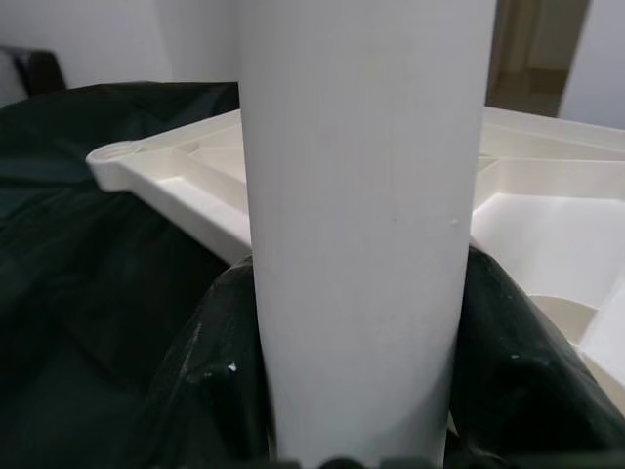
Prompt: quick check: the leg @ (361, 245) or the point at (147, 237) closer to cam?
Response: The leg @ (361, 245) is closer.

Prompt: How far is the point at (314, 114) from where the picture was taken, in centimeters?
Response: About 5.5 cm.

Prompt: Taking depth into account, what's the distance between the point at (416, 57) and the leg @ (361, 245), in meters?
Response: Straight line: 0.027 m.

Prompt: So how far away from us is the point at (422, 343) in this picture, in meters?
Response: It's about 0.060 m away.

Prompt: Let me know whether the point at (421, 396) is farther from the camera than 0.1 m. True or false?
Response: False.

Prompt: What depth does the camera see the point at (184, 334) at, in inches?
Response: That's 2.5 in.

